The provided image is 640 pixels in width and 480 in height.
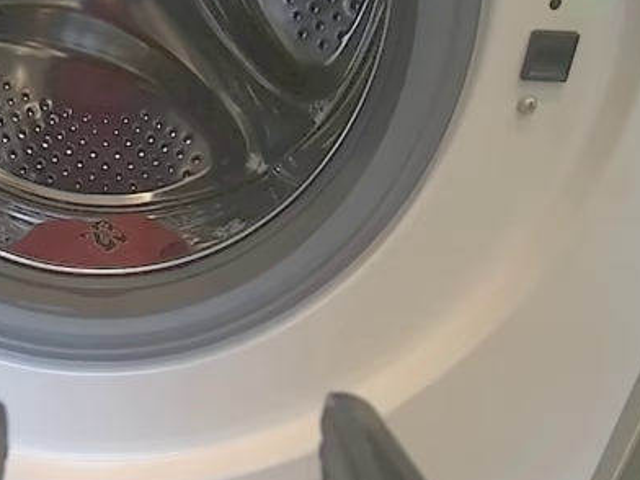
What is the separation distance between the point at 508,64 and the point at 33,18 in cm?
21.0

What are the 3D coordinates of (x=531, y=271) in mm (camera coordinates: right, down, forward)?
(104, 17, 427)

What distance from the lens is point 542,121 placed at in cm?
40.2

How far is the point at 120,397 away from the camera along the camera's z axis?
17.17 inches

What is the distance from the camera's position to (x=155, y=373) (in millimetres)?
434

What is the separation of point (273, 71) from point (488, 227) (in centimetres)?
13.8

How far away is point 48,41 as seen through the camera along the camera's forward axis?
344 millimetres

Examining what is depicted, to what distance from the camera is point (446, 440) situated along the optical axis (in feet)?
1.537

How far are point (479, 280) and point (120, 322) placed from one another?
18.9 centimetres

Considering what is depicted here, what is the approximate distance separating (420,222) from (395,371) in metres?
0.088

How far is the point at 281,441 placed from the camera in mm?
462

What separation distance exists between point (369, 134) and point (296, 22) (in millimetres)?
64

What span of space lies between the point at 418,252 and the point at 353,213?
0.044 m

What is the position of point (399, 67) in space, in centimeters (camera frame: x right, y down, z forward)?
(3.3, -7.5, 37.6)

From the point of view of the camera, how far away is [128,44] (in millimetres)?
351

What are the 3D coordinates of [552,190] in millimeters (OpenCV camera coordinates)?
(111, -23, 418)

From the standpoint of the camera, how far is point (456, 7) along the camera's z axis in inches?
14.46

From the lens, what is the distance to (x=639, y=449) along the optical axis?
0.525m
